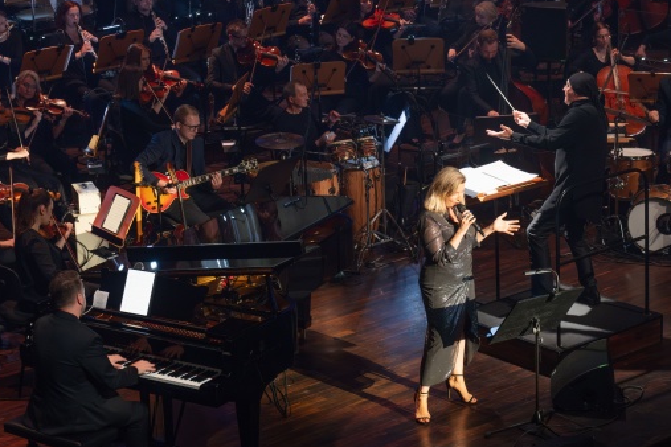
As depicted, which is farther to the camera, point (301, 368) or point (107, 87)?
point (107, 87)

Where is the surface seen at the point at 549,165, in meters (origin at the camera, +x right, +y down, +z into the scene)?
(1.87, -0.50, 19.45)

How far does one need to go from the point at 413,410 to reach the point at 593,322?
68.6 inches

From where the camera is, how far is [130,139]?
19113mm

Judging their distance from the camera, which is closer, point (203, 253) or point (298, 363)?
point (203, 253)

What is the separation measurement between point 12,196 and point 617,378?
463 centimetres

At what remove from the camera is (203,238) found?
1354cm

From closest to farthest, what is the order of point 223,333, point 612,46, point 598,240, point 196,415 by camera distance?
1. point 223,333
2. point 196,415
3. point 598,240
4. point 612,46

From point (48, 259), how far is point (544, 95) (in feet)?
35.2

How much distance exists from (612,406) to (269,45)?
37.1 ft

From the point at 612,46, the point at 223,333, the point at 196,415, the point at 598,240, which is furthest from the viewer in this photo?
the point at 612,46

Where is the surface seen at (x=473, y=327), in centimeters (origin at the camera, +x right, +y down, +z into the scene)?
(77, 58, 1252)

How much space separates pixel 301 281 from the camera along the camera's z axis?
14079 millimetres

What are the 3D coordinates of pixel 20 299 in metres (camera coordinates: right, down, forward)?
(-2.01, 0.48, 14.25)

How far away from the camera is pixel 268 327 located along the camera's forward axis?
11284 millimetres

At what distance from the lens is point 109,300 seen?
39.6 ft

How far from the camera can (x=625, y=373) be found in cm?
1360

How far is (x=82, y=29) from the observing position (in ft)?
72.3

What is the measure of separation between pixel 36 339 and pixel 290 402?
9.09ft

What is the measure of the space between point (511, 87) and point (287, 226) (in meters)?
7.34

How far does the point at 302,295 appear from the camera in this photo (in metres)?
14.1

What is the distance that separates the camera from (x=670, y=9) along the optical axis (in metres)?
23.7
